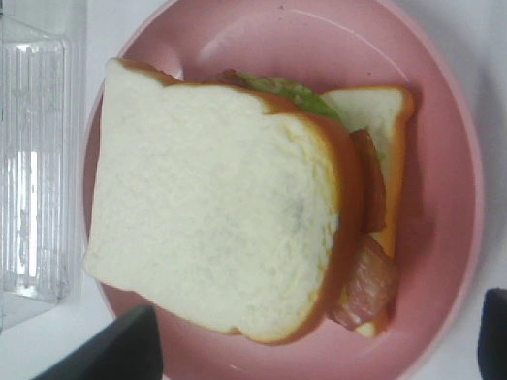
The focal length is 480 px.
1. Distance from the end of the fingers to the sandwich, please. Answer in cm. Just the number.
9.2
